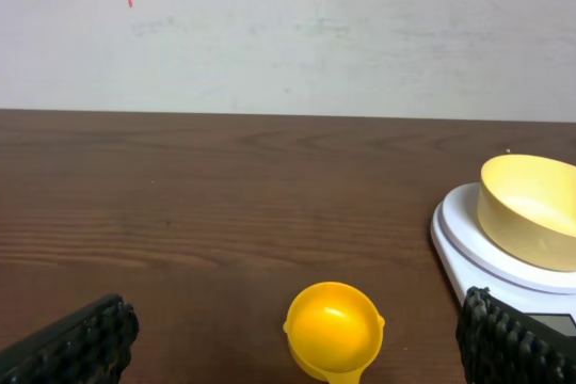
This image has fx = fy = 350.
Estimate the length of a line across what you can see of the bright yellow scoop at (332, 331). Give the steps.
Actual span ~ 6.3 cm
Opposite edges: (292, 304), (372, 359)
Span in the image = sqrt((372 - 292)**2 + (359 - 304)**2) = 97 px
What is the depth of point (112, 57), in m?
0.533
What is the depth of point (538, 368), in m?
0.070
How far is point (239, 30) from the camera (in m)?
0.522
